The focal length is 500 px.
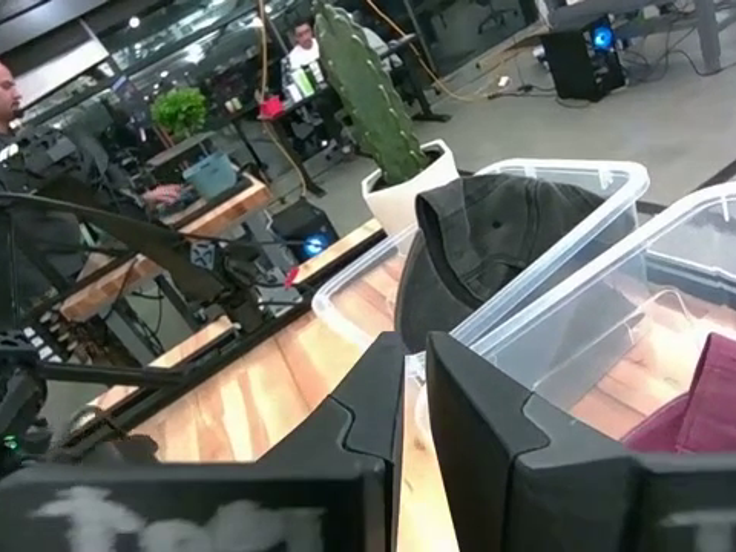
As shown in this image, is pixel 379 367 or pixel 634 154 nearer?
pixel 379 367

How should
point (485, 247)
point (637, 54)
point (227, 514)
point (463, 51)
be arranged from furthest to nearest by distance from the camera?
point (463, 51) → point (637, 54) → point (485, 247) → point (227, 514)

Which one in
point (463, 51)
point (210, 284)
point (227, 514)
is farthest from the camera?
point (463, 51)

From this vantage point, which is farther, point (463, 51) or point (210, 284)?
point (463, 51)

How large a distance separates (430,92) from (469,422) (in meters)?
5.57

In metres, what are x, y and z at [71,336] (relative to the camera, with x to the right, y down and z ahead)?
(-1.033, 0.211, 1.738)

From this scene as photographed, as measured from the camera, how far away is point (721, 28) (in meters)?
2.87

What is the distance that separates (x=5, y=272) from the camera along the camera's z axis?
43.8 cm

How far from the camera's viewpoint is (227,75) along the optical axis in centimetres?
454.5

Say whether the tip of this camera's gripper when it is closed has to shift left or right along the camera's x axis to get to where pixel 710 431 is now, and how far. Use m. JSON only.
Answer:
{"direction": "right", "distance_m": 0.195}

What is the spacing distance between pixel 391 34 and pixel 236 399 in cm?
514.9

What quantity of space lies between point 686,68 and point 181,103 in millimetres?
3028

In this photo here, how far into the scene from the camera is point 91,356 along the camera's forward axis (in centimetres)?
178.3

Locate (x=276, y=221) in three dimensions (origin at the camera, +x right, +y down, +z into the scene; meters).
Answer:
(-0.473, -0.283, 2.594)

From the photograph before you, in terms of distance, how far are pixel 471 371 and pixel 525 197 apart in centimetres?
41.1

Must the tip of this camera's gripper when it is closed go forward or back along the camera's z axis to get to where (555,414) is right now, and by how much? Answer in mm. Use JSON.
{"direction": "back", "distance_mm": 41}

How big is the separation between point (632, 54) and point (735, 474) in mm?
4053

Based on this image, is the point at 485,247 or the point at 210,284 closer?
the point at 485,247

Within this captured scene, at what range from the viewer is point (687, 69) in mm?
3031

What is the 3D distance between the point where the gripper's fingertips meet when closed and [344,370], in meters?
0.51

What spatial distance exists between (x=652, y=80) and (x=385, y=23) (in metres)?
2.82

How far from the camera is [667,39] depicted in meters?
3.27

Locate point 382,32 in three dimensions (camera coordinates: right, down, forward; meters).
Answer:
(0.151, -2.488, 5.054)

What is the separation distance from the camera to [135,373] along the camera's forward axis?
0.72 metres

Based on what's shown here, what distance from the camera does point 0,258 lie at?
43.9cm

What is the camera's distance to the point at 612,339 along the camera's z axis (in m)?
0.38

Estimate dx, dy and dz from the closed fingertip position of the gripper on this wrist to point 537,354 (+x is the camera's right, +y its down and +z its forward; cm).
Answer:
(9.8, 3.4, 21.3)
